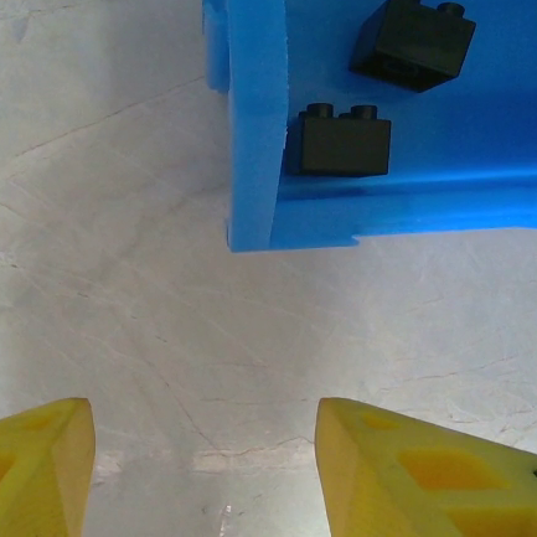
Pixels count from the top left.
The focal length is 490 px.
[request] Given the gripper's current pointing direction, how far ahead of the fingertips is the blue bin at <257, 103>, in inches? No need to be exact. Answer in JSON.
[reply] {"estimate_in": 1}
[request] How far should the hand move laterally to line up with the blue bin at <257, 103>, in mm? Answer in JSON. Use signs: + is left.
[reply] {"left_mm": -10}
